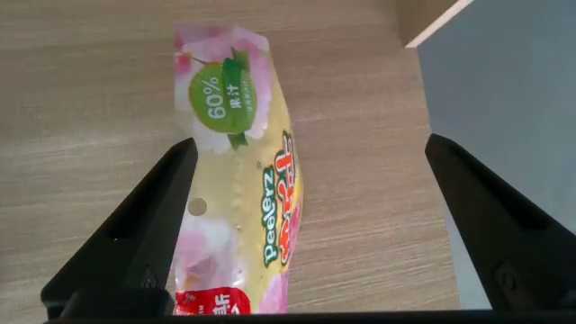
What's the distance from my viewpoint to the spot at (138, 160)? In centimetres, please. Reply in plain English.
The camera sees the spot at (138, 160) at a depth of 29.1 centimetres.
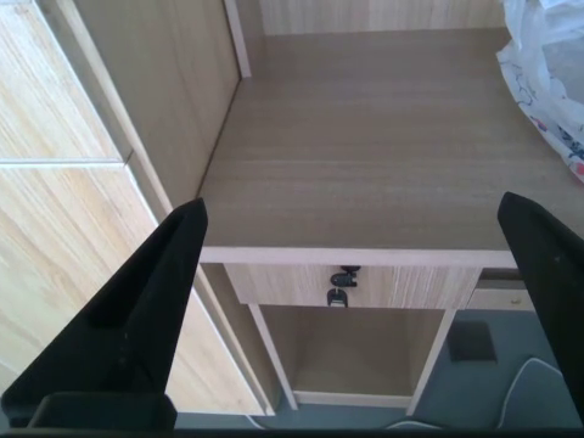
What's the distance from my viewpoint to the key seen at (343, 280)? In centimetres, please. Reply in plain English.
The camera sees the key seen at (343, 280) at a depth of 42.8 centimetres.
